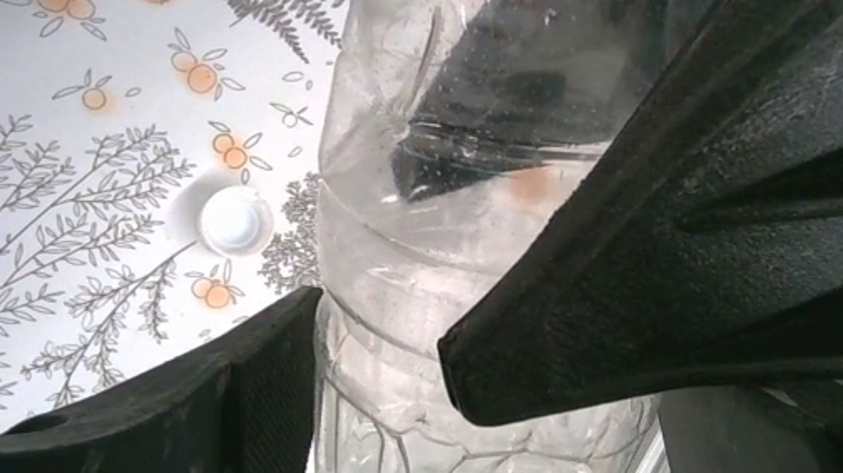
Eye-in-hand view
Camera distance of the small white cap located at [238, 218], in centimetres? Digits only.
29.0
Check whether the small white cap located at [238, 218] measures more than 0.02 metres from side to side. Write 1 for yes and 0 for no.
1
